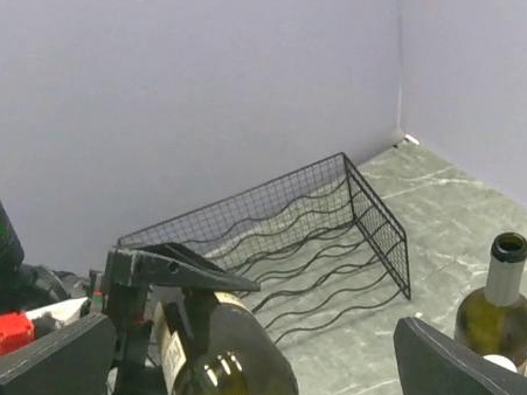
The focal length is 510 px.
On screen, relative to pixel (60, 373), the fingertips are higher.
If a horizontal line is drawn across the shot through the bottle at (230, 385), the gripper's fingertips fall above it.
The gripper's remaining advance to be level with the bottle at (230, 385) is 41 mm.
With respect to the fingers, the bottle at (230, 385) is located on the left.
